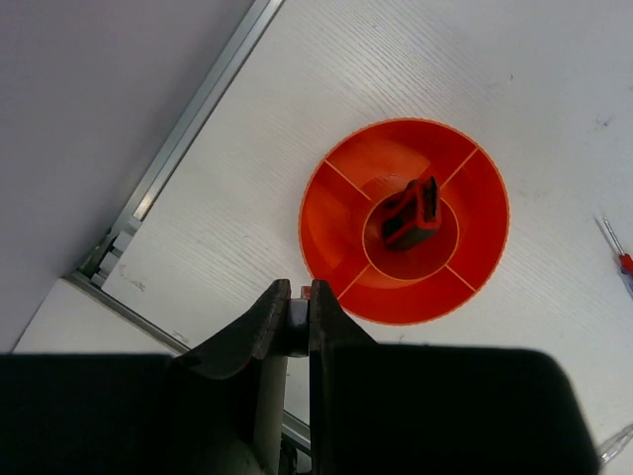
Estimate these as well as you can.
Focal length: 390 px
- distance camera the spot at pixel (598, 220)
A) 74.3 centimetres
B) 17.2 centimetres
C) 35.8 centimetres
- C
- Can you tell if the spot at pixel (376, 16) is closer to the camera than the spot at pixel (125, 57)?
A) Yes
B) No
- B
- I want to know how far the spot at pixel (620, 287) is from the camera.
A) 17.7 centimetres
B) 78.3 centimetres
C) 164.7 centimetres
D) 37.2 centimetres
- D
